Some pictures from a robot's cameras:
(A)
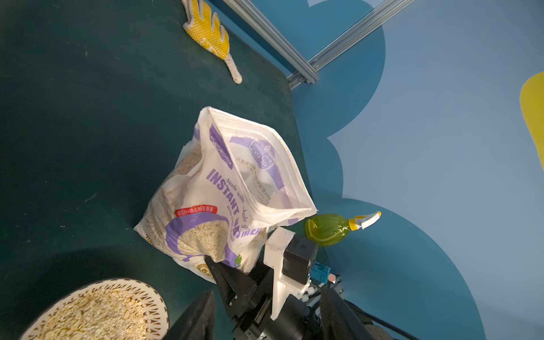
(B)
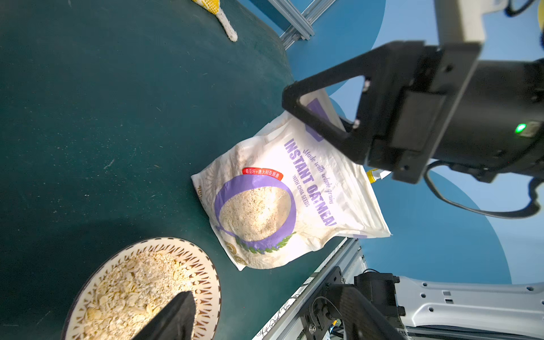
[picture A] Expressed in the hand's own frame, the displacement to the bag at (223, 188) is 4 cm to the left, 1 cm up and 8 cm forward.
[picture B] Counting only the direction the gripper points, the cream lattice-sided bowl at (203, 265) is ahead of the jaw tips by 7 cm.
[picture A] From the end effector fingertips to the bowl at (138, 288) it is 18 cm.
